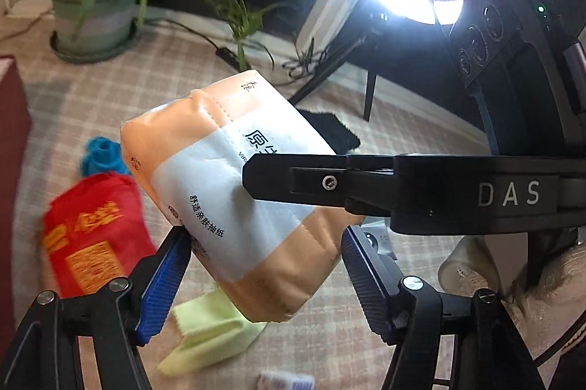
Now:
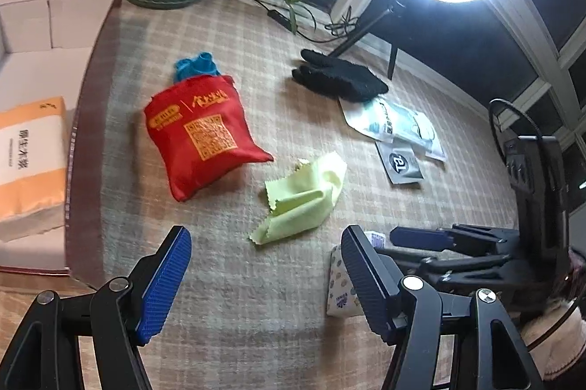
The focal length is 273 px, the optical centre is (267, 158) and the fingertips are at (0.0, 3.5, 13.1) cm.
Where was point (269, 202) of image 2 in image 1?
[180, 330]
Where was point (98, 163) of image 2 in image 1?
[7, 280]
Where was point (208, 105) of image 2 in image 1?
[93, 228]
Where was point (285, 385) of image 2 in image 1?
out of view
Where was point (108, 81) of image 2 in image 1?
[13, 176]
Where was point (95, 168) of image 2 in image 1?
[2, 286]
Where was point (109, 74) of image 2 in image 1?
[14, 167]
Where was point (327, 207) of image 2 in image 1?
[252, 335]
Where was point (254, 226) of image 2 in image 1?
[164, 354]
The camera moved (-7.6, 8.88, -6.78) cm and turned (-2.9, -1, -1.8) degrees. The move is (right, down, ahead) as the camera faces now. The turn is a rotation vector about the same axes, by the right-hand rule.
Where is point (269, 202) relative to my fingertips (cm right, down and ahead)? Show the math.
Same point in image 1: (180, 330)
Lens distortion: too large to triangulate
Estimated depth ≈ 26.4 cm
Right of the camera = (x - centre x) × depth / focal length = (269 - 267) × 26.4 / 273 = 0.2 cm
Down from the camera = (y - centre y) × depth / focal length = (202 - 158) × 26.4 / 273 = 4.3 cm
Offset = (right, down, depth) - fingertips = (0.2, 4.3, 26.4) - (0.0, 3.5, 13.1) = (0.2, 0.8, 13.3) cm
Would closing now pinch that exact spot? no
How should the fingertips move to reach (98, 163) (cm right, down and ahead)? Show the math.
Same point in image 1: (7, 280)
Lens distortion: too large to triangulate
Estimated depth ≈ 20.1 cm
Right of the camera ≈ -14.4 cm
Down from the camera ≈ 0.4 cm
Offset = (right, down, depth) - fingertips = (-14.4, 0.4, 20.1) - (0.0, 3.5, 13.1) = (-14.4, -3.1, 7.0) cm
Would closing now pinch that exact spot? no
